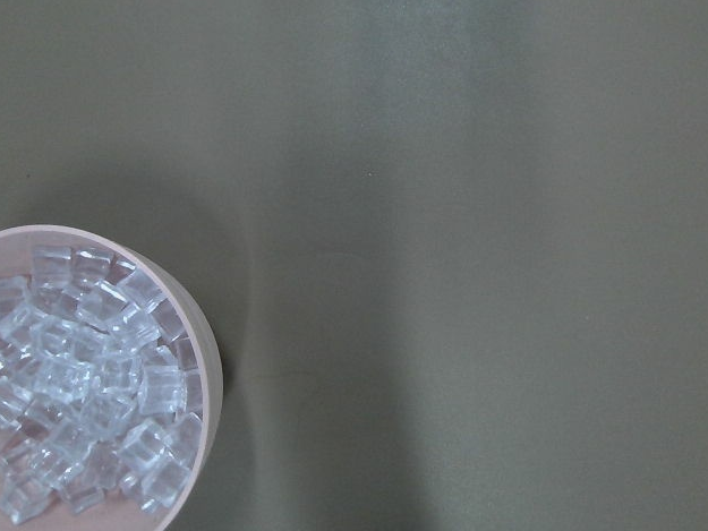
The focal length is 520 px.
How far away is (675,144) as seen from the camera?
342 millimetres

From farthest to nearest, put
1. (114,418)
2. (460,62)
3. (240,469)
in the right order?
(240,469) → (460,62) → (114,418)

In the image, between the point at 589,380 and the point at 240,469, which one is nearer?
the point at 589,380

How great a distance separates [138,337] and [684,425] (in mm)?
358

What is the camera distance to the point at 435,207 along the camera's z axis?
363mm

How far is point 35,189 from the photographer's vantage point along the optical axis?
0.402m

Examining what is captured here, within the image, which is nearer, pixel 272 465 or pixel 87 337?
pixel 87 337

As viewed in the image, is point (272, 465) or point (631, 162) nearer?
point (631, 162)

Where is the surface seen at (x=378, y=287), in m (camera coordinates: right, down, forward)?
(0.018, 0.015, 0.369)

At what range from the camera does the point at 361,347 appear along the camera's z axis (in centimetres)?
37.1

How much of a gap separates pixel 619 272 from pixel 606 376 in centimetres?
7.0

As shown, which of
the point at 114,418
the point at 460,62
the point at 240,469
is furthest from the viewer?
the point at 240,469

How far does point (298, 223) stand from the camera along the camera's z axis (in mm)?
376

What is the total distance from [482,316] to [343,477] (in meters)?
0.151

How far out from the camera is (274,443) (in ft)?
1.248

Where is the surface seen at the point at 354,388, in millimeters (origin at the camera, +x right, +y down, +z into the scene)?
(0, 88, 372)

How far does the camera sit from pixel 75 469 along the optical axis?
34.0 cm

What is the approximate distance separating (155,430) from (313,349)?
11.5 cm

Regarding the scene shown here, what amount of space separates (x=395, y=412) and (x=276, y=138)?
0.698ft

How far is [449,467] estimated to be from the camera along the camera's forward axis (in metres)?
0.364

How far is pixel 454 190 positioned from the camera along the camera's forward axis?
0.361 metres

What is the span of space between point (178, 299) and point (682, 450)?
0.335 metres

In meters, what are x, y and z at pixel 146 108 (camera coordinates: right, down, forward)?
(-0.154, -0.117, 0.390)
